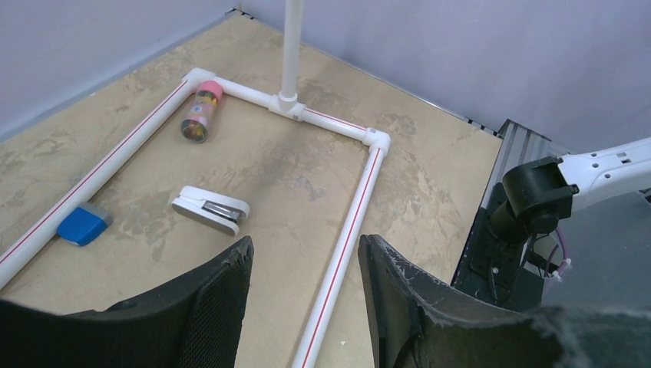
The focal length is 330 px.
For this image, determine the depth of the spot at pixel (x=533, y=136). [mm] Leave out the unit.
695
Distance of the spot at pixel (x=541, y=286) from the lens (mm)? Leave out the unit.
486
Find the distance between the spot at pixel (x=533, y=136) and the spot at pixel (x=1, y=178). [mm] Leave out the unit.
938
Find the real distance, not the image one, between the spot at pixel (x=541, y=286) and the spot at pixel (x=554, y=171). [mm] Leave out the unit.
181
